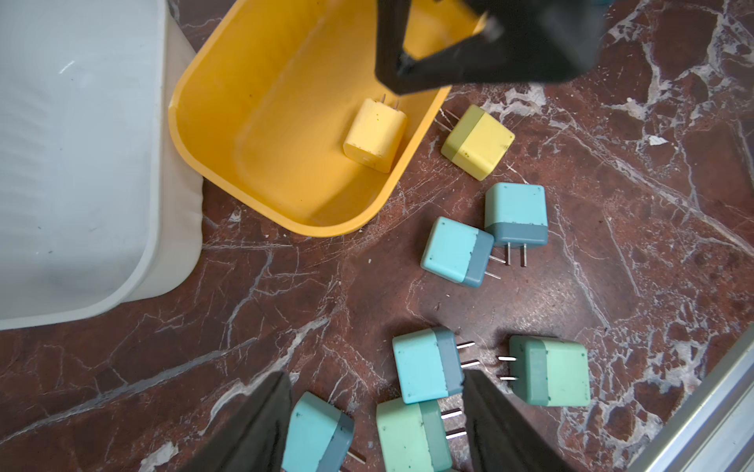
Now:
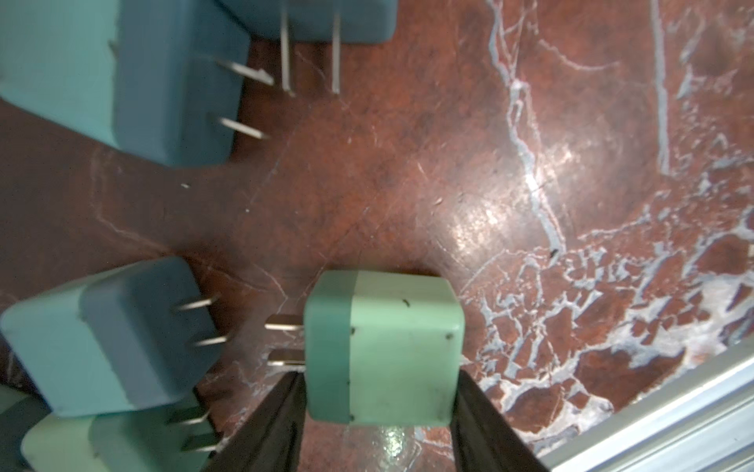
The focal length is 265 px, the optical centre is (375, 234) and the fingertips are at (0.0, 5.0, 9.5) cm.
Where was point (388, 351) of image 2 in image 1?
[559, 360]
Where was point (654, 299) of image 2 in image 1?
[657, 353]
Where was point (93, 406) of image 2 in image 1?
[426, 394]
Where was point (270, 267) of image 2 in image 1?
[481, 333]
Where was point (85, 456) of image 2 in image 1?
[416, 425]
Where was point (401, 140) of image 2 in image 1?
[537, 281]
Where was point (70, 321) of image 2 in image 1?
[431, 346]
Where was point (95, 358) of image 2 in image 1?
[437, 364]
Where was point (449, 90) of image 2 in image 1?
[552, 263]
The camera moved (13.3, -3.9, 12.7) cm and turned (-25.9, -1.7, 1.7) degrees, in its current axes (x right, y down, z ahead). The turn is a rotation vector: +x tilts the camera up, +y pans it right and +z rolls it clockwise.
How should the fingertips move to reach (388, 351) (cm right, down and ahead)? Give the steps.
Match in image 1: (559, 360)
Lens distortion: small
Corrected for the turn = (559, 360) rotated by (25.9, 1.7, -1.7) degrees = (554, 228)
Parallax in x = 554 − 388 = 166 px
Pixels from centre = 554 − 375 = 179 px
Depth = (focal length × move right − pixels from centre × move ahead) ÷ parallax = (265 × 13.3 − 179 × 12.7) ÷ 166 = (3524.5 − 2273.3) ÷ 166 = 1251.2 ÷ 166 = 7.5 cm
Right of the camera ≈ 0.4 cm
Down from the camera ≈ 3.1 cm
Offset = (right, down, depth) − fingertips = (0.4, 3.1, 7.5) − (0.0, 5.0, 9.5) = (0.4, -1.9, -2.0) cm
Is that point where the fingertips would close? no
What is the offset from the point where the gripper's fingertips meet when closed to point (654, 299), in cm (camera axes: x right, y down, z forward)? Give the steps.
Match in image 1: (657, 353)
Lens distortion: small, but non-square pixels can throw off triangulation
Depth by eye ≈ 9.6 cm
Right of the camera ≈ 10.2 cm
Down from the camera ≈ 2.2 cm
Offset = (right, down, depth) − fingertips = (10.2, 2.2, 9.6) − (0.0, 5.0, 9.5) = (10.2, -2.8, 0.1) cm
Is that point where the fingertips would close? no
